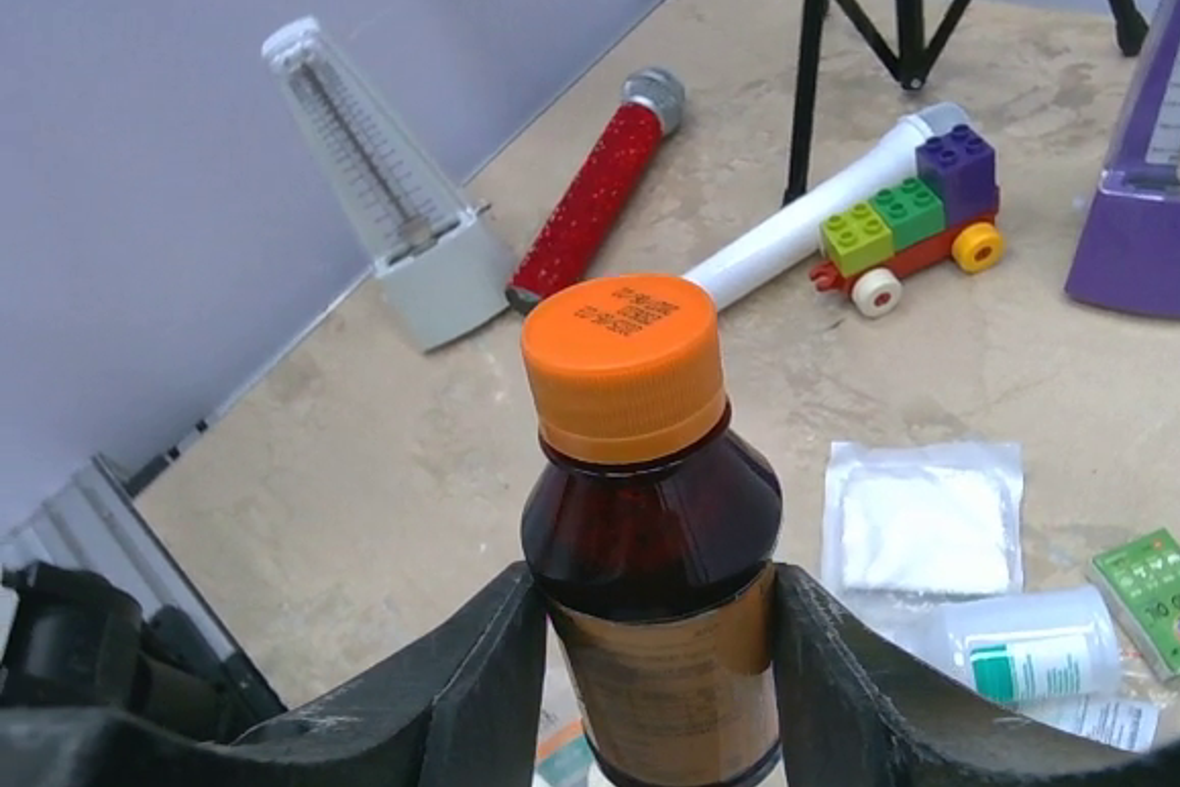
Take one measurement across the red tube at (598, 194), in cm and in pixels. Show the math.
Real size ≈ 4.0 cm
Edge pixels: (574, 180), (623, 209)
Apparent size = √((623 − 574)² + (209 − 180)²) = 57 px
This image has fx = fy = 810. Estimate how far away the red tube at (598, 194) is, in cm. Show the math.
Depth = focal length × real size / apparent size = 810 × 4.0 / 57 = 56.8 cm
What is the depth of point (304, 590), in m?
0.502
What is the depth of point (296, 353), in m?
0.628
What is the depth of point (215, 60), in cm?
56.0
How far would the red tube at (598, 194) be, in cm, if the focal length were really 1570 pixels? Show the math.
Depth = focal length × real size / apparent size = 1570 × 4.0 / 57 = 110.2 cm
